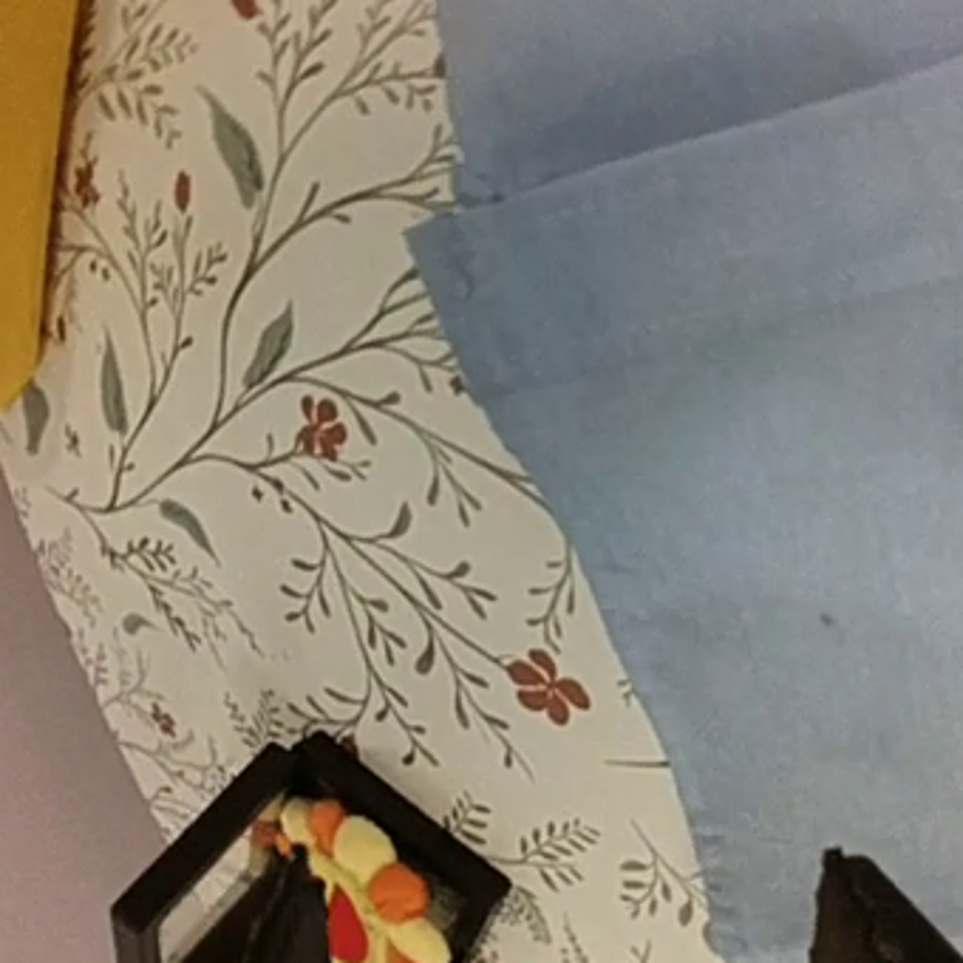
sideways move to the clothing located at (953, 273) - right: 5.2 centimeters
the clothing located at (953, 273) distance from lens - 12.5 centimeters
